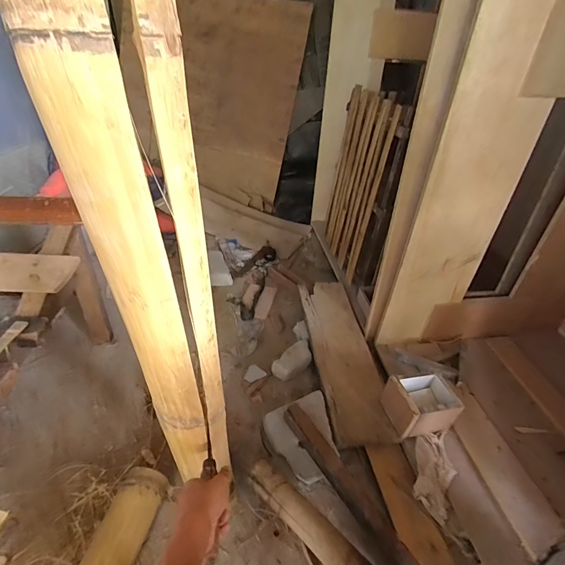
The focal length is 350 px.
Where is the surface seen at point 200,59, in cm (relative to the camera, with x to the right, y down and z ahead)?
(-48.6, -132.5, 206.0)

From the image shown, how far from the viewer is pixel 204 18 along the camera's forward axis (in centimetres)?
192.5

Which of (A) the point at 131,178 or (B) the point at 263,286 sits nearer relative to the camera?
(A) the point at 131,178

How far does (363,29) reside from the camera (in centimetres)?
143.5

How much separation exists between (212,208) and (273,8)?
1054 millimetres

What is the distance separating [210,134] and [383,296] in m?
1.67

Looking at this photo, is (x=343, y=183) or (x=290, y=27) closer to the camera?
(x=343, y=183)

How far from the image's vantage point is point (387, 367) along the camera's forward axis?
3.671ft

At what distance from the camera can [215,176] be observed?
2195 millimetres

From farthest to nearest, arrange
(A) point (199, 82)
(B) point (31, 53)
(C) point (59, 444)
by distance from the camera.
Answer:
(A) point (199, 82) > (C) point (59, 444) > (B) point (31, 53)

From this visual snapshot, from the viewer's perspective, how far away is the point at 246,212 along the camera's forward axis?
1.94m

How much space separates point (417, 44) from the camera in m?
1.34

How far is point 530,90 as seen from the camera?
0.89m

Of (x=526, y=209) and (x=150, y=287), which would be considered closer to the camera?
(x=150, y=287)

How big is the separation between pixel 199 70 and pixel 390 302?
72.65 inches

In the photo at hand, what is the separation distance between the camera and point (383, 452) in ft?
2.96

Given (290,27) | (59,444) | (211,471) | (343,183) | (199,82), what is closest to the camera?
(211,471)

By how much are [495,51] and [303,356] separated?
0.88 meters

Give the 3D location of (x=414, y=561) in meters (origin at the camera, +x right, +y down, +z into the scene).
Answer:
(0.262, 0.555, 0.689)

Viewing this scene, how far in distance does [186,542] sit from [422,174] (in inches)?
33.20

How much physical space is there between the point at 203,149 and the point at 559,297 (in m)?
1.97

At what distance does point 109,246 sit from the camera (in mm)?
352

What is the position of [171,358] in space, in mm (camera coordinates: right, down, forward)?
(-146, 100, 454)
